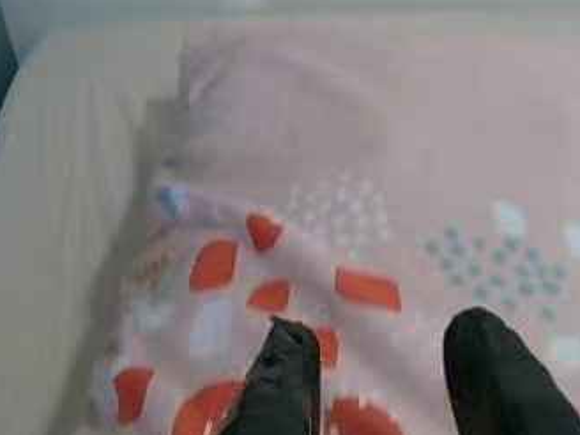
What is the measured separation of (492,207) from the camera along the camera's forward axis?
1.218 ft

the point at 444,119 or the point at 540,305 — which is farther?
the point at 444,119

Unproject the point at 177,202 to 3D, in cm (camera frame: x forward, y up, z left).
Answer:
(42.1, 0.8, 6.4)

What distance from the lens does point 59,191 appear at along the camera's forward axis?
0.661 metres

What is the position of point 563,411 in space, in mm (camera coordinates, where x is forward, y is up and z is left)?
(78, -22, -30)

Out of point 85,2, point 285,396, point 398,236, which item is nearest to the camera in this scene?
point 285,396

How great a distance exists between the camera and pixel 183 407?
296 mm

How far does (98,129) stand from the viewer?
73.3cm

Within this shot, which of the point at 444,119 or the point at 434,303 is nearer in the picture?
the point at 434,303

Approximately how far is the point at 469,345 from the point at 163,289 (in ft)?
0.920

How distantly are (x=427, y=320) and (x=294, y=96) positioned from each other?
0.203 m

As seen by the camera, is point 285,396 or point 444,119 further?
point 444,119

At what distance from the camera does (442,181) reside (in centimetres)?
38.8

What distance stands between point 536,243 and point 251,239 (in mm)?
140

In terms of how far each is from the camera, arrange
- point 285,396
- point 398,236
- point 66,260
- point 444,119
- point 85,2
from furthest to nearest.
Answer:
point 85,2, point 66,260, point 444,119, point 398,236, point 285,396

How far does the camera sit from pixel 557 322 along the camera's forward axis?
313 millimetres

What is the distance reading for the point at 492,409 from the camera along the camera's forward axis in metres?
0.082

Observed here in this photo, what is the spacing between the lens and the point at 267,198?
0.387 m

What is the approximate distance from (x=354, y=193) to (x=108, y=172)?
0.361 meters

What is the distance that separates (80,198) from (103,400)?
1.167 ft

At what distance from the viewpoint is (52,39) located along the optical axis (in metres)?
0.881

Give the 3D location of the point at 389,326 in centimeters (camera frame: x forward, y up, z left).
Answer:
(30.1, -4.6, -4.2)

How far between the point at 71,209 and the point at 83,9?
35.9 centimetres
